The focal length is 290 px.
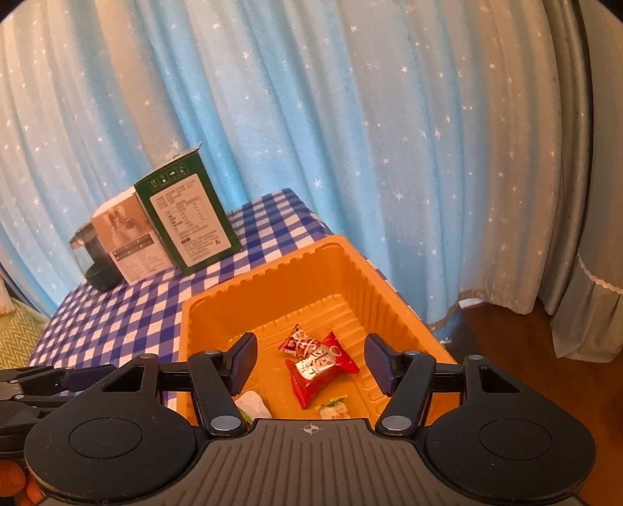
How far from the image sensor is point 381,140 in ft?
2.303

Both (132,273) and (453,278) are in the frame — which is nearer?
(132,273)

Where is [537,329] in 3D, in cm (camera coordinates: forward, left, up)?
(94.1, -96.5, -25.6)

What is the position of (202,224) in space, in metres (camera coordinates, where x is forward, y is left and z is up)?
(0.484, 0.189, 0.078)

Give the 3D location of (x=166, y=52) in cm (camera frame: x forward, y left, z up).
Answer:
(54.3, 38.3, 57.7)

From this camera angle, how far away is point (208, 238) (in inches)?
19.67

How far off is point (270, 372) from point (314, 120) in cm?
66.2

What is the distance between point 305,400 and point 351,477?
21.9 centimetres

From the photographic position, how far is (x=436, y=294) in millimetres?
985

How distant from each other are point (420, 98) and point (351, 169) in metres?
0.278

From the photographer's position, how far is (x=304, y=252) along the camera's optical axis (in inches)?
13.56

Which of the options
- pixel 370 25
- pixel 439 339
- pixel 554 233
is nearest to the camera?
pixel 370 25

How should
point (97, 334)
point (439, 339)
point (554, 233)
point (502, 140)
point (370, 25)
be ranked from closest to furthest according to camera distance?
1. point (97, 334)
2. point (370, 25)
3. point (502, 140)
4. point (554, 233)
5. point (439, 339)

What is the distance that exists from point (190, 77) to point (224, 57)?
0.460ft

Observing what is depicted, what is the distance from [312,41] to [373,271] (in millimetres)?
630

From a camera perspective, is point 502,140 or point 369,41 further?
point 502,140

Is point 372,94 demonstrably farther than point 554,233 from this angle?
No

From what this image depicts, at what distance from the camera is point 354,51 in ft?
1.839

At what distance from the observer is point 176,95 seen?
24.29 inches

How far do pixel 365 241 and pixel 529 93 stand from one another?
0.730 metres

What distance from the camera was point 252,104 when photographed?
624mm

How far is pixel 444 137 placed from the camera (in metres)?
0.693

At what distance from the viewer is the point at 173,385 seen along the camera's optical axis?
8.2 cm
